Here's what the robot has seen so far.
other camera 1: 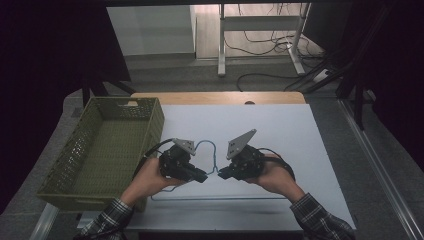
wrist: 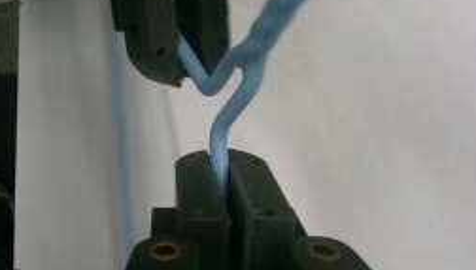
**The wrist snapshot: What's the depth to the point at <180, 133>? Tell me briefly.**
Around 25.1 centimetres.

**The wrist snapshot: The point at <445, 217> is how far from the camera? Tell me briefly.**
About 23.6 centimetres.

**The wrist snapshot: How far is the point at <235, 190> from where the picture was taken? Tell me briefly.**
Somewhere near 9.3 centimetres.

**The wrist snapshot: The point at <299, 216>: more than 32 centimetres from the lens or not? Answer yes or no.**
No

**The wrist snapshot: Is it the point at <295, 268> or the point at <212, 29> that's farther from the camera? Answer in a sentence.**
The point at <212, 29> is deeper.

